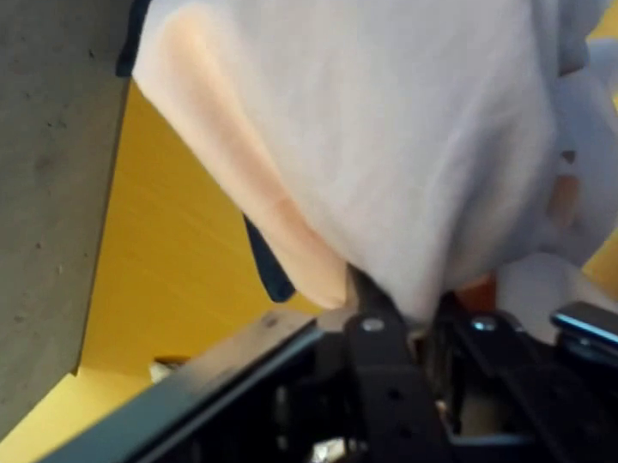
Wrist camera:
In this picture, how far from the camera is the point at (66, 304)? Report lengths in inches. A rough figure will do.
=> 30 in
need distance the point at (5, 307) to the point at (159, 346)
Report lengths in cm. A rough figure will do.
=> 22 cm
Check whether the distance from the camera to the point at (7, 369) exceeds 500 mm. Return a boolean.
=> True
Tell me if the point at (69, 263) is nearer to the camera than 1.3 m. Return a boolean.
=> True
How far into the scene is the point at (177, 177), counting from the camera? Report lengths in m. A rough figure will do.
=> 0.64 m
